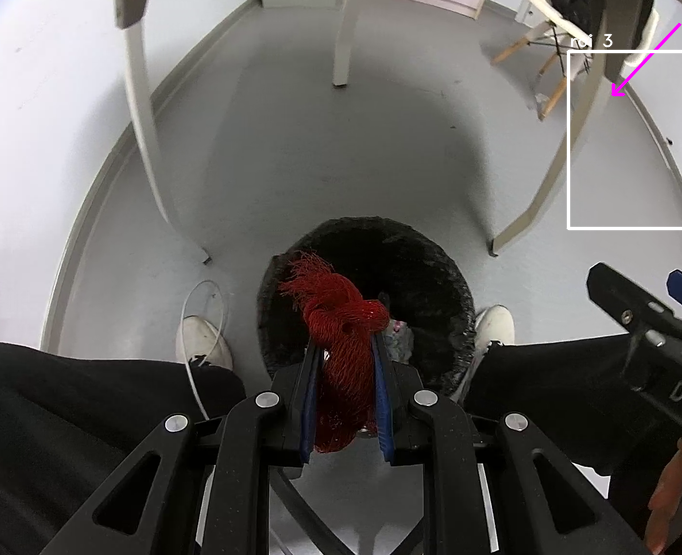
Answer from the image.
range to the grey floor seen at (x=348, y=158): 671 mm
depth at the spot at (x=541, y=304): 587 mm
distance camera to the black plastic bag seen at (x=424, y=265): 367 mm
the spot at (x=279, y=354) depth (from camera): 315 mm
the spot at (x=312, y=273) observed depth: 125 mm
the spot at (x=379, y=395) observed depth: 84 mm
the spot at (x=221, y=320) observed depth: 537 mm
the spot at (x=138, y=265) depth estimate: 551 mm
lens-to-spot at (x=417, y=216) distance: 632 mm
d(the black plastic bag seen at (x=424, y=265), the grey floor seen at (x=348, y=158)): 415 mm
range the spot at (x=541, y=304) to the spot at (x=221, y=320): 708 mm
